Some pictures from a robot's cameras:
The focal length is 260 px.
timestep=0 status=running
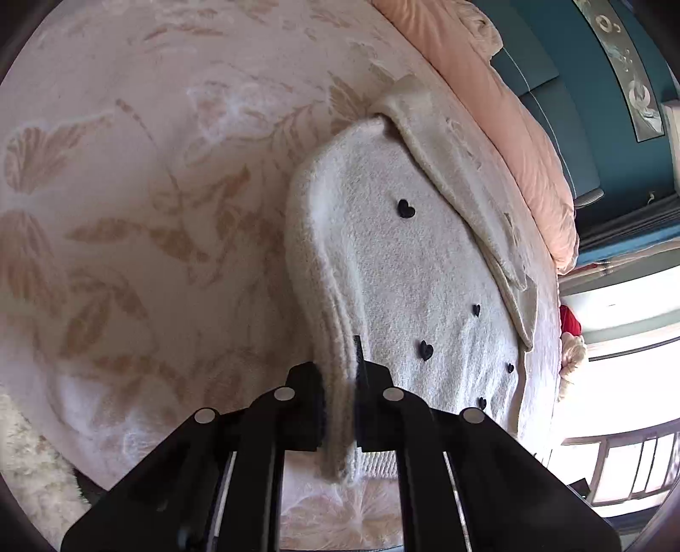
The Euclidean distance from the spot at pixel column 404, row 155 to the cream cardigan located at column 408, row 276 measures 5.5 inches.
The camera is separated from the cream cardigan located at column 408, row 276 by 8.5 inches.
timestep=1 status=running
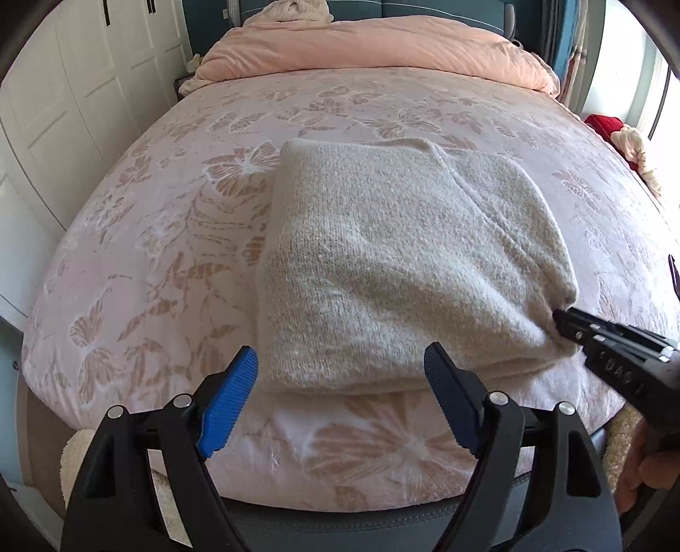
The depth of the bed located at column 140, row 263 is 9.1 inches.
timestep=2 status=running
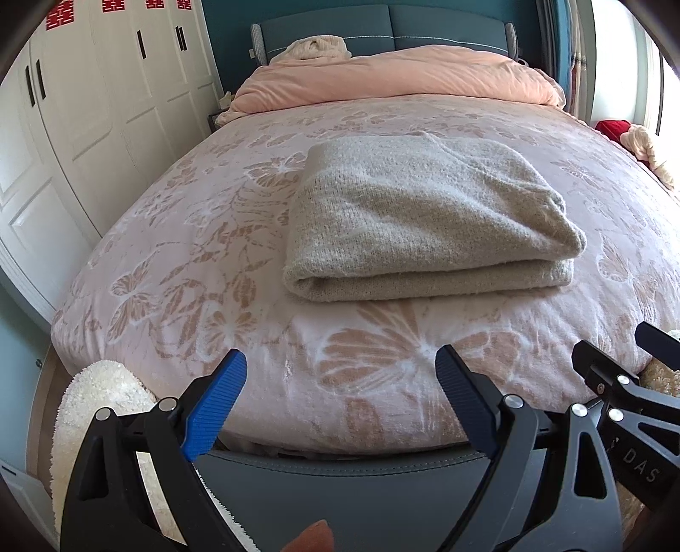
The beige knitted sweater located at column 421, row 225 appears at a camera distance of 7.1 inches.
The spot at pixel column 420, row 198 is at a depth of 7.2 inches.
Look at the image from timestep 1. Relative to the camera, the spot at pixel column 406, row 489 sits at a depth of 5.4 inches.
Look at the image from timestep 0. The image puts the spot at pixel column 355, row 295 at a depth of 6.8 inches.
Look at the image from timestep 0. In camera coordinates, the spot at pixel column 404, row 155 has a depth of 10.2 inches.
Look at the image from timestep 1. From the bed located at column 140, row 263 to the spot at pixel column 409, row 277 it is 10.9 inches.
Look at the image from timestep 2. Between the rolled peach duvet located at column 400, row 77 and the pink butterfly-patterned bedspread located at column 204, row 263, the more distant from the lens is the rolled peach duvet.
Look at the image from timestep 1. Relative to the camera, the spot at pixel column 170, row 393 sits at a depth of 6.4 inches.
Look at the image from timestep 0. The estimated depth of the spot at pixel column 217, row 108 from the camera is 5.6 inches.
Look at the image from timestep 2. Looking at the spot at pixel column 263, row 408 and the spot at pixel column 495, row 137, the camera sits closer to the spot at pixel column 263, row 408.
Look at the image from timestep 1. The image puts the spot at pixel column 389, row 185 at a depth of 7.5 inches.
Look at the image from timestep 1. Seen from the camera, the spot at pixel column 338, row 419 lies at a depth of 6.3 inches.
